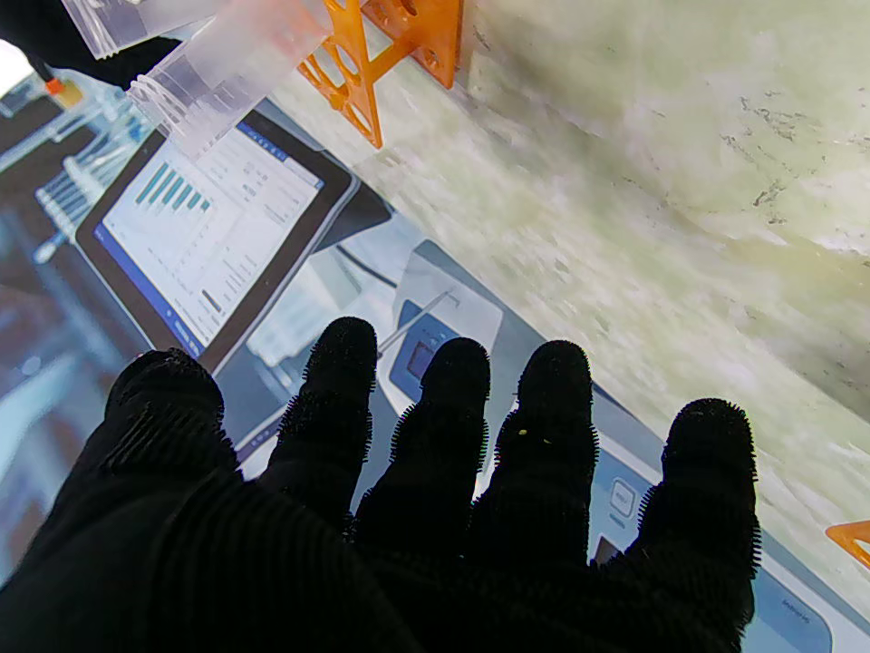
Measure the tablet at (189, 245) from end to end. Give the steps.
True size ~ 37.9 cm
Edges: (133, 319), (279, 128)
Size in pixels = sqrt((279 - 133)**2 + (319 - 128)**2) = 240 px
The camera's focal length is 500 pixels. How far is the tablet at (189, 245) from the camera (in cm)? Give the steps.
Distance from the camera = focal length * true size / size in pixels = 500 * 37.9 / 240 = 79.0 cm
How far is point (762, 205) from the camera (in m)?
0.157
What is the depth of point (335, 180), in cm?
75.1
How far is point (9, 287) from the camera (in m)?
0.780
